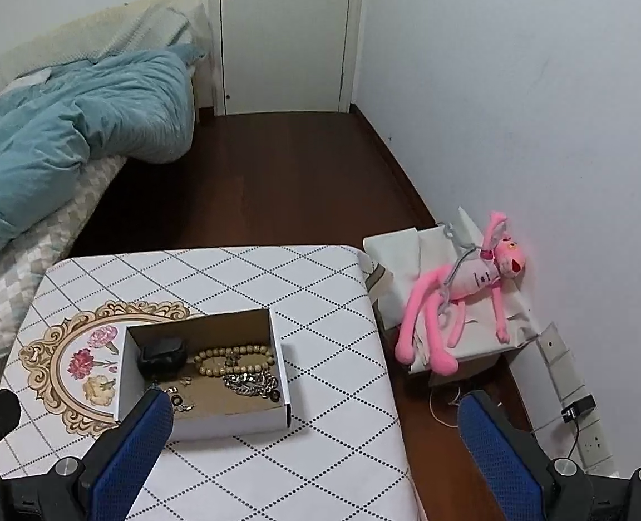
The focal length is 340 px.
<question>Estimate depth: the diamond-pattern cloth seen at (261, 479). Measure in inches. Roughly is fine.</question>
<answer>~12 in.</answer>
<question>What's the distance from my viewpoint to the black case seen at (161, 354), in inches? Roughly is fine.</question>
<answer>~14 in.</answer>
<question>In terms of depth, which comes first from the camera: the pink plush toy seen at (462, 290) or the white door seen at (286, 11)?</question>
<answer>The pink plush toy.</answer>
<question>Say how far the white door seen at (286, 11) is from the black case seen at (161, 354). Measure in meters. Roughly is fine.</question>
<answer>~2.16 m.</answer>
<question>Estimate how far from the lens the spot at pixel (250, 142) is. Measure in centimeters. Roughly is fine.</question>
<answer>~185 cm.</answer>
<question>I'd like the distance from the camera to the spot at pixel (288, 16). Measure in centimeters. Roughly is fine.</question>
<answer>~175 cm.</answer>
